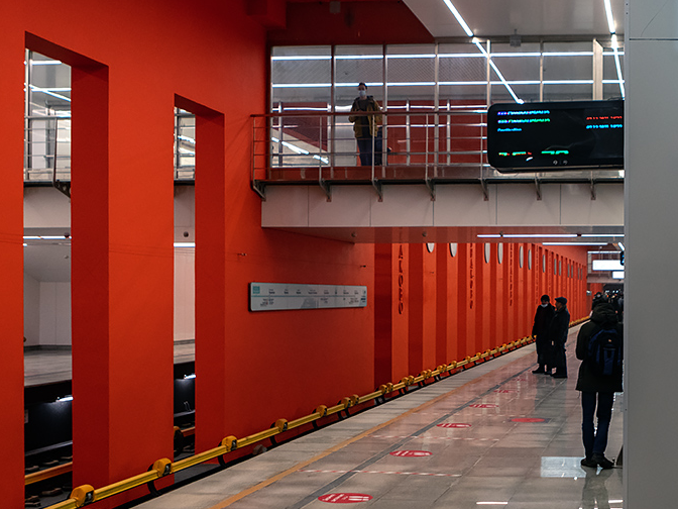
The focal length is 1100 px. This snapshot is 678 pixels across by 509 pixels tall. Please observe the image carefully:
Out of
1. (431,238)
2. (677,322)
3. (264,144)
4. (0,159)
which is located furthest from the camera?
(431,238)

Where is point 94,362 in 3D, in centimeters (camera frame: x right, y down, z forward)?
(-217, 95, 986)

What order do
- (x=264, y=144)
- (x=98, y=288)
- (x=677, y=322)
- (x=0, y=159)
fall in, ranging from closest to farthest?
(x=677, y=322) < (x=0, y=159) < (x=98, y=288) < (x=264, y=144)

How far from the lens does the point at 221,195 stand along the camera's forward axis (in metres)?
12.7

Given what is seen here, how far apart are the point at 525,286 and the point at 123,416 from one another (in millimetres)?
33211

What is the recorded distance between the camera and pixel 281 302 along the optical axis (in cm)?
1448

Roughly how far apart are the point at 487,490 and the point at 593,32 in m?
7.56

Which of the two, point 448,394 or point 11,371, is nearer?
point 11,371

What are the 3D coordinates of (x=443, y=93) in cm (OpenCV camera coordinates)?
(181, -278, 1883)

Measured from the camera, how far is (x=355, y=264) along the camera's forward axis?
18474 millimetres

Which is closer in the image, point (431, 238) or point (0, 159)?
point (0, 159)

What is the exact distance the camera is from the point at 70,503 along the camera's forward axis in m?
8.62

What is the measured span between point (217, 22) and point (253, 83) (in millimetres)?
1338

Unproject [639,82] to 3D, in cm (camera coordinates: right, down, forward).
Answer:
(148, -85, 534)

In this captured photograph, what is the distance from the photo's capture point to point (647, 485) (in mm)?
5393

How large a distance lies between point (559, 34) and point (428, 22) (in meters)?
2.00

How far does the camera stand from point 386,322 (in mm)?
20048

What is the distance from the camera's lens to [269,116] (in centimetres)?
1367

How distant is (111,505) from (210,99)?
15.4 ft

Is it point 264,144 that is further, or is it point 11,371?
point 264,144

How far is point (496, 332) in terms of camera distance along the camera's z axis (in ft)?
113

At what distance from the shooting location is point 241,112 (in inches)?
526

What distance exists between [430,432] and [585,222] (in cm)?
319
